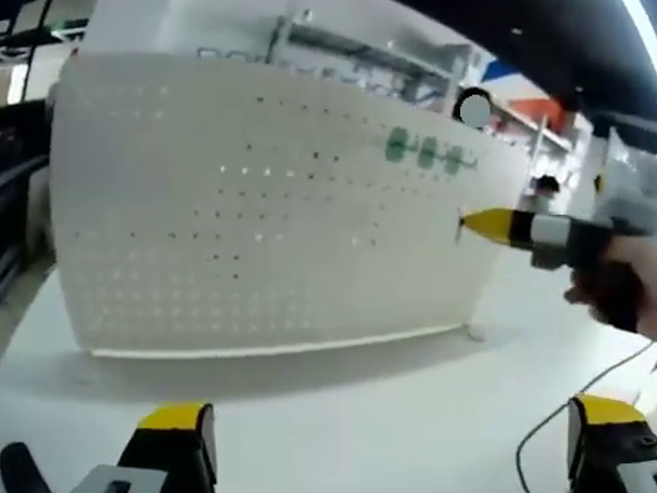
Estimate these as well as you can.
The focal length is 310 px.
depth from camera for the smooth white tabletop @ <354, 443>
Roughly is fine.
0.31 meters
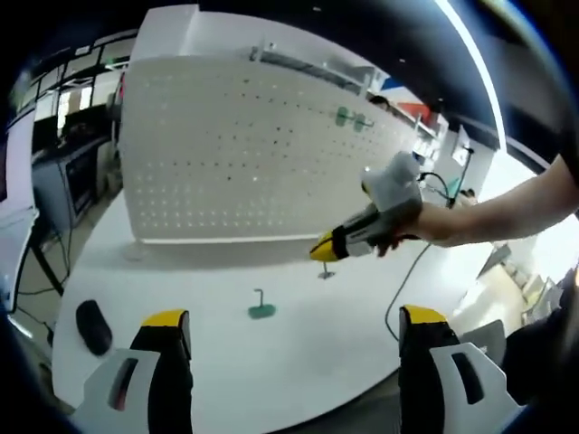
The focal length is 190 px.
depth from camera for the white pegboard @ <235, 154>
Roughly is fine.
0.32 meters
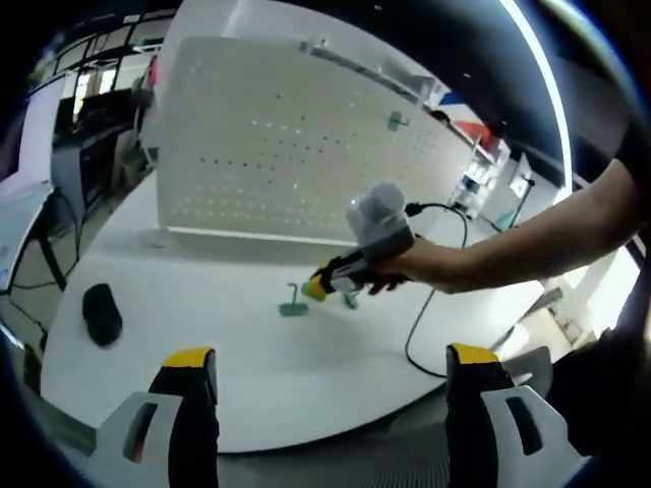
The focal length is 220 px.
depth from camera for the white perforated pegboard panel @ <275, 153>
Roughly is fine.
0.34 meters
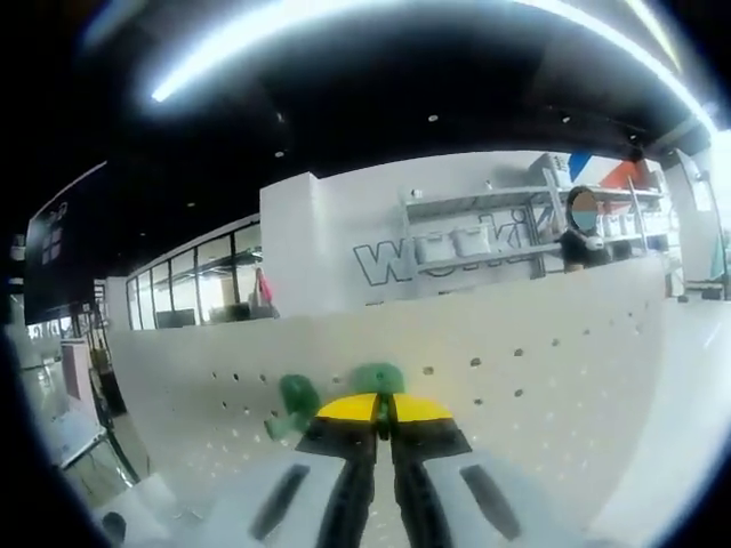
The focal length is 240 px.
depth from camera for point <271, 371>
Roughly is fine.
0.13 meters
